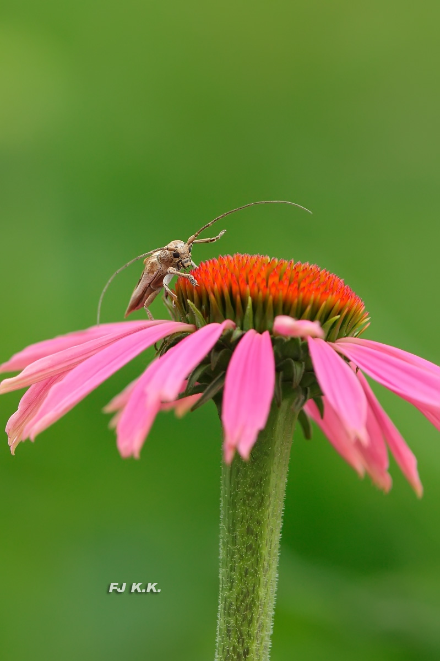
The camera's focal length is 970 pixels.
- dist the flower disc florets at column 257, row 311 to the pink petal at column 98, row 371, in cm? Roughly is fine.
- 3 centimetres
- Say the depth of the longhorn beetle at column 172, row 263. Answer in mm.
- 167 millimetres
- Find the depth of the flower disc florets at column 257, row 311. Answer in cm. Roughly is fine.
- 15 centimetres
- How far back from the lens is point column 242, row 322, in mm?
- 146 millimetres
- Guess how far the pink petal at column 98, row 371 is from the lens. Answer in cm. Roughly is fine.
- 13 centimetres
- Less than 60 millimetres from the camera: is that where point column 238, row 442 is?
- no
